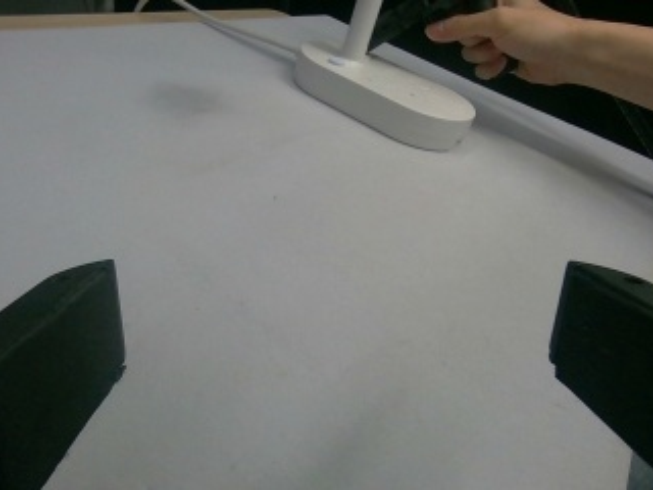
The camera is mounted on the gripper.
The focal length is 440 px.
further back: the surface at (x=427, y=237) or the surface at (x=562, y=156) = The surface at (x=562, y=156)
range the surface at (x=562, y=156) to the surface at (x=427, y=237) = 26 centimetres
the surface at (x=641, y=272) z-depth = 33 centimetres
the surface at (x=92, y=256) depth (from camera) = 20 centimetres
